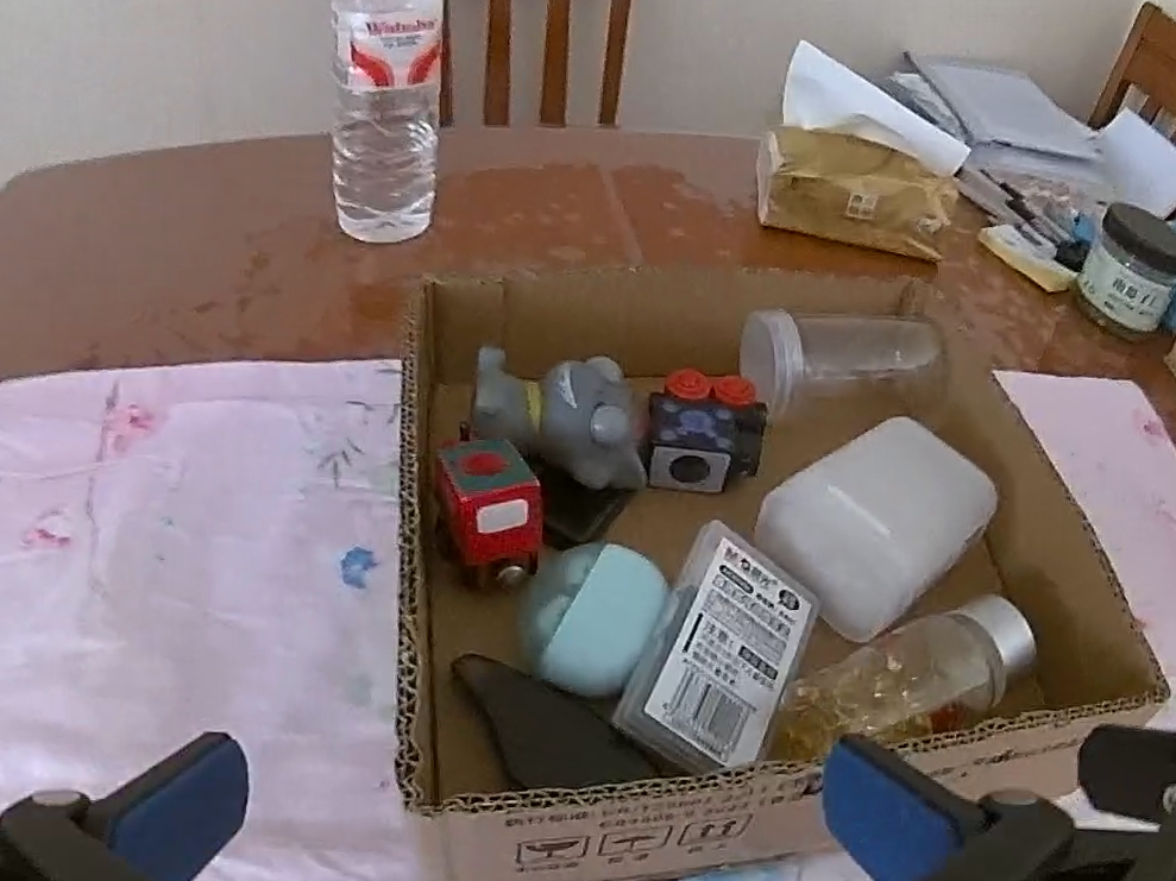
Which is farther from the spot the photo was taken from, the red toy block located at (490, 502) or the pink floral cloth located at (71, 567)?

The pink floral cloth, I'd say.

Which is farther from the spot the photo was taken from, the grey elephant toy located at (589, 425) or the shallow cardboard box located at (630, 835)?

The grey elephant toy, I'd say.

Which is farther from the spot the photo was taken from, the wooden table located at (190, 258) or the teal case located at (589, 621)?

The wooden table, I'd say.

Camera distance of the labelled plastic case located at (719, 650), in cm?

The labelled plastic case located at (719, 650) sits about 29.4 cm away.

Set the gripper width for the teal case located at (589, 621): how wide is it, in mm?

46 mm, roughly.

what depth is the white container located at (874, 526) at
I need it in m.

I'd say 0.302 m.

